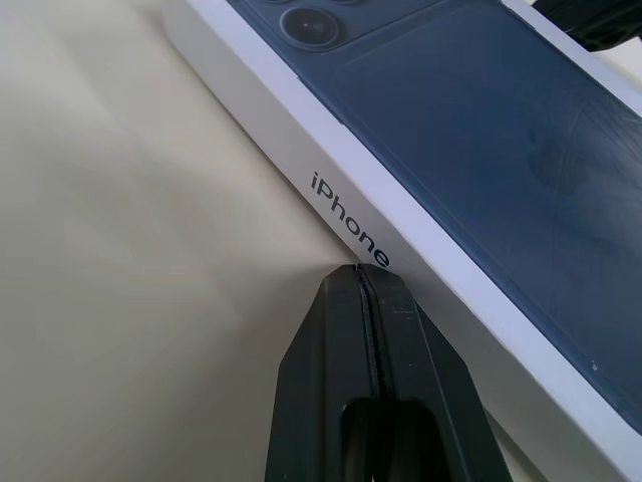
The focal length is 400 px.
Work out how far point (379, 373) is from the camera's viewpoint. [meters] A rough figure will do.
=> around 0.06 m
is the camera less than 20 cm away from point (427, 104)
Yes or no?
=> yes
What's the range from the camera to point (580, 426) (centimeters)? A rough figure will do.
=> around 7 cm
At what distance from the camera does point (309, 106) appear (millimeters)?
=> around 89 mm
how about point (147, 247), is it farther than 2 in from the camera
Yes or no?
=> yes
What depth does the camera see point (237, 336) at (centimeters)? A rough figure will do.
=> around 9 cm
